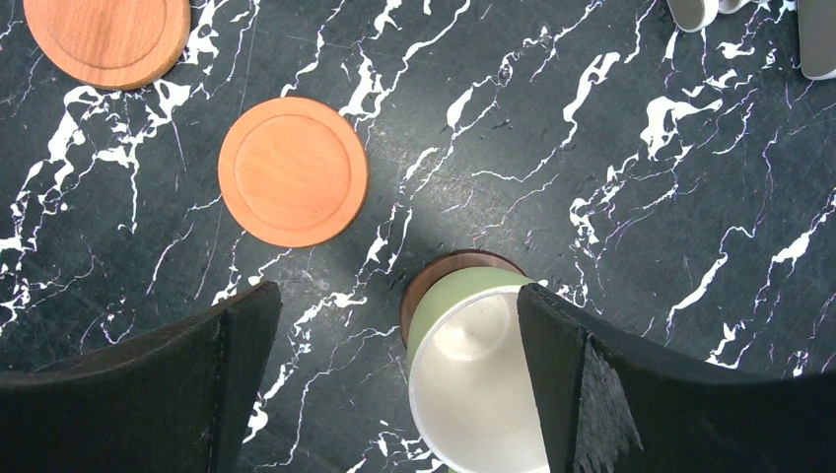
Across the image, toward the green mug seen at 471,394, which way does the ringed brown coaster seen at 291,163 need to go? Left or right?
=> right
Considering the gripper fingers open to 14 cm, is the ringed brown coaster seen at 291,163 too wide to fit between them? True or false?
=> False
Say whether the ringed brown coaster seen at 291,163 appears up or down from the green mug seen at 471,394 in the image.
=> up
